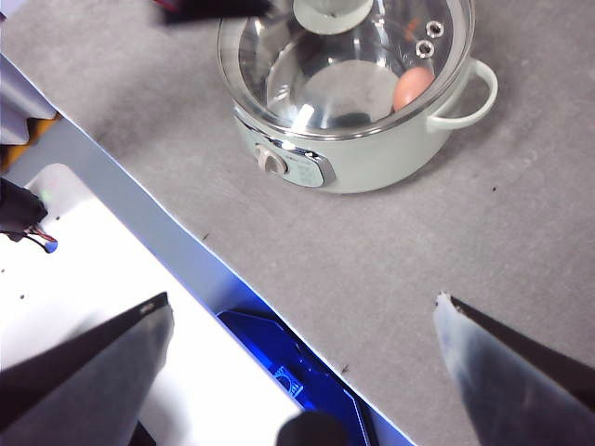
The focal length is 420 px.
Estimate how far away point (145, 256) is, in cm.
50.7
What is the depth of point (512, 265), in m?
0.427
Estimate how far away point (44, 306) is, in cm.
50.9
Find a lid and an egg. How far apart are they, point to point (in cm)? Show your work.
Lid: pixel (319, 69), depth ≈ 51.7 cm
Egg: pixel (416, 79), depth ≈ 41.3 cm
Difference across the image ≈ 10.3 cm
Depth difference = 51.7 − 41.3 = 10.4 cm
Straight-line distance = √(difference across the image² + depth difference²) = √(10.3² + 10.4²) = 14.6 cm
